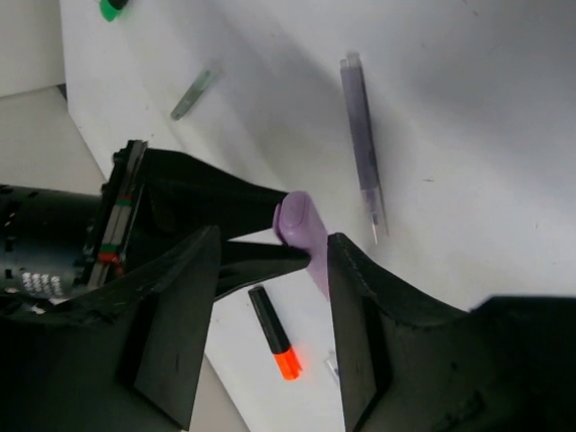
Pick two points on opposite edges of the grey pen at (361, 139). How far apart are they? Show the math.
True span ~ 11.7 cm
Opposite edges: (348, 55), (377, 235)
Span in the image = sqrt((377 - 348)**2 + (235 - 55)**2) = 182 px
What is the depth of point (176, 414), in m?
0.10
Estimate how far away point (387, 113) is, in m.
0.23
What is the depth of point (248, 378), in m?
0.57
